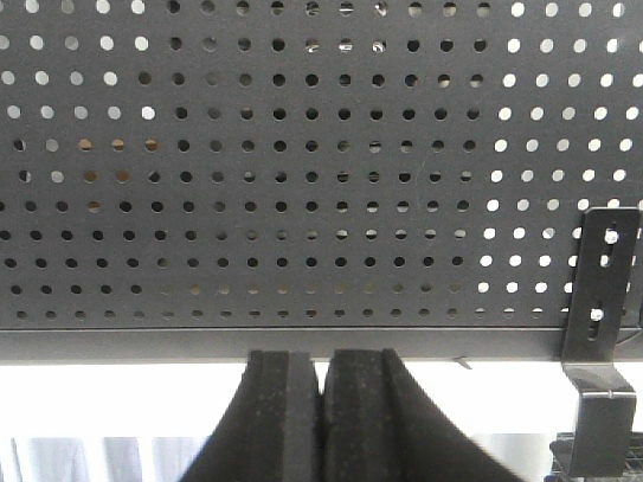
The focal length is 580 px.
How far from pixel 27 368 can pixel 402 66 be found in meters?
0.27

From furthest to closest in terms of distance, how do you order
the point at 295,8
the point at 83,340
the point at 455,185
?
the point at 83,340 > the point at 455,185 > the point at 295,8

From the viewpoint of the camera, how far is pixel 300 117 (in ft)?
0.97

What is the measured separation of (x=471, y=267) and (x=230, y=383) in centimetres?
15.0

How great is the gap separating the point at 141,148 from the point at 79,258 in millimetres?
73

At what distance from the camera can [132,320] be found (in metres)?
0.34

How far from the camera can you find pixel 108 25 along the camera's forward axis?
0.28 metres

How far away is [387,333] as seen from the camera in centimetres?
34.0

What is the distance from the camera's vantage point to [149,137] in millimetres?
297

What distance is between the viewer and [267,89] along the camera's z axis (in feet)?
0.95

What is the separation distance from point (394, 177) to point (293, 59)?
7.8 centimetres

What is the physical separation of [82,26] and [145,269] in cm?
12.7

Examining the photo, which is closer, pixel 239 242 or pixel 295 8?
pixel 295 8

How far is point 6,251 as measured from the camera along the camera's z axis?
1.045 ft

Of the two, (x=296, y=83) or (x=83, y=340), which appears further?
(x=83, y=340)

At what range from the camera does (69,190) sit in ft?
1.01

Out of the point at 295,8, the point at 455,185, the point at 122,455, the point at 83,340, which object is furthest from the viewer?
the point at 122,455

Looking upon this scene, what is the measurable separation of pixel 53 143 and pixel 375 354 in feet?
0.81

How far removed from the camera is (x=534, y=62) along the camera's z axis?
0.936ft

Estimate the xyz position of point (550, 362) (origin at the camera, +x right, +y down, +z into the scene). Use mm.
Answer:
(134, 72, 346)

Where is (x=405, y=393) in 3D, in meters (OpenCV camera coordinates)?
(0.013, 0.024, 0.093)

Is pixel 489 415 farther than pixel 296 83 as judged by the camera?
Yes

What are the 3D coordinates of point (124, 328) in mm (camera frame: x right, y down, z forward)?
(-113, 51, 339)
